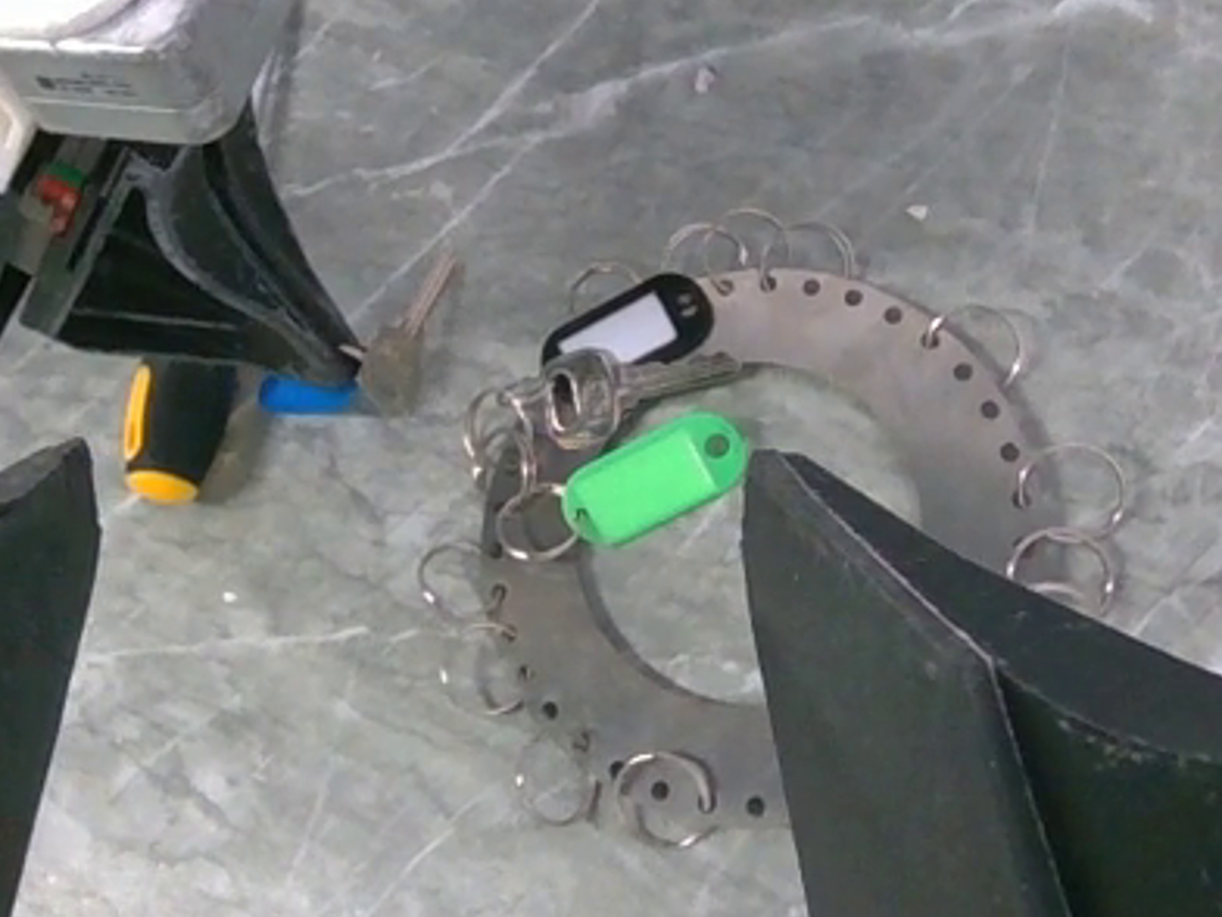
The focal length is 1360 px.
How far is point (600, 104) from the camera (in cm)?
40.8
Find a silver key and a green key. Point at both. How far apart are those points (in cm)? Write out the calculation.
Silver key: at (388, 378), depth ≈ 39.8 cm
Green key: at (684, 460), depth ≈ 34.3 cm
Offset in the image plane ≈ 8.0 cm
Depth offset = 39.8 - 34.3 = 5.5 cm
Straight-line distance = √(offset in the image plane² + depth offset²) = √(8.0² + 5.5²) = 9.7 cm
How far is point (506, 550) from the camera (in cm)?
35.9
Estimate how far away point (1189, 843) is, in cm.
5.7
